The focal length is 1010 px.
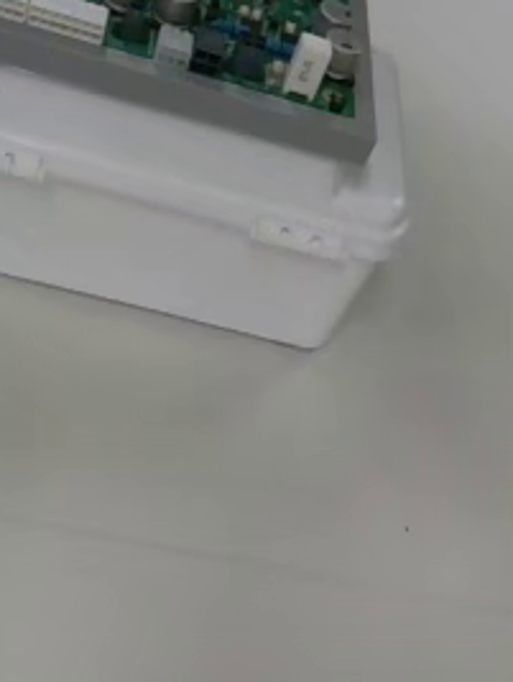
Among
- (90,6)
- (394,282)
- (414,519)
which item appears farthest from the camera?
(394,282)

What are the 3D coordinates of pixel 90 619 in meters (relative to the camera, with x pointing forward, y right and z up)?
(0.424, -0.071, -0.120)

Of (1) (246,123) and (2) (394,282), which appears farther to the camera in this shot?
(2) (394,282)

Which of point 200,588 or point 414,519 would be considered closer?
point 200,588

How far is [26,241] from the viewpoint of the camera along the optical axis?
19.64 inches

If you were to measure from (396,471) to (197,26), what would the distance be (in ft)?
0.796

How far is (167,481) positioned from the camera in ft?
1.576

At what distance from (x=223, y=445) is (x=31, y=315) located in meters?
0.119

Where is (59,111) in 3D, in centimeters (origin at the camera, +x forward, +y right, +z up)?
(44.2, -8.4, 9.8)

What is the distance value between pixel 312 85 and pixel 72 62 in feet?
0.332

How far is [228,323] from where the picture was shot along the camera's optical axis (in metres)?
0.541

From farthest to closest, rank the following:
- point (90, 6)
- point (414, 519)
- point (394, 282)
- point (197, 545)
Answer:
point (394, 282), point (414, 519), point (197, 545), point (90, 6)

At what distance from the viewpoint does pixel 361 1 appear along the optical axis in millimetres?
520

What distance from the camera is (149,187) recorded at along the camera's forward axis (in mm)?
462

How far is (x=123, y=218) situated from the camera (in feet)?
1.579

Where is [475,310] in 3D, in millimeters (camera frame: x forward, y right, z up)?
(634, 139, 19)

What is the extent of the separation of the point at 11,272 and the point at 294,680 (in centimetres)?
24.7

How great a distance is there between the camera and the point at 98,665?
41.2 centimetres

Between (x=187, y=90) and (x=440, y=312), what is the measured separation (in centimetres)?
25.6

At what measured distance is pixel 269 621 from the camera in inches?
17.66

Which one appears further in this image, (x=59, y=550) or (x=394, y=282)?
(x=394, y=282)

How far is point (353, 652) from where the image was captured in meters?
0.452

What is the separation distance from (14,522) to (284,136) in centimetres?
20.6
